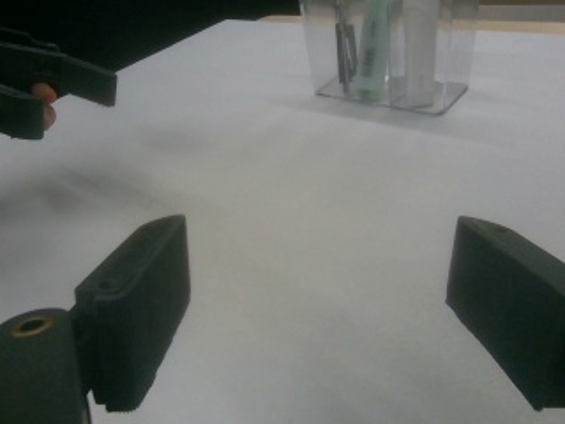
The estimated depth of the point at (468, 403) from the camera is 14.3cm.
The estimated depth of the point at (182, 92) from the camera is 43.9cm.
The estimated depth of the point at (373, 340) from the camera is 17.0cm.
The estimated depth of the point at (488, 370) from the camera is 15.1cm.
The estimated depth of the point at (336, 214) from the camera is 23.6cm.
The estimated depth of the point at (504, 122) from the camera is 27.5cm.
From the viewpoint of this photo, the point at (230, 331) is 18.9cm away.
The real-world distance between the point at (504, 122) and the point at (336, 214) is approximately 14.8cm.
